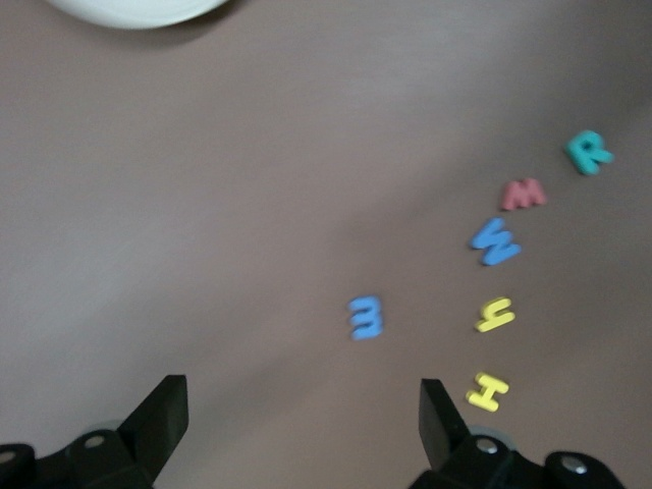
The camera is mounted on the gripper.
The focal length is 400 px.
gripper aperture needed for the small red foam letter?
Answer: 2.3 cm
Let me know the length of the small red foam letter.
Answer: 3.6 cm
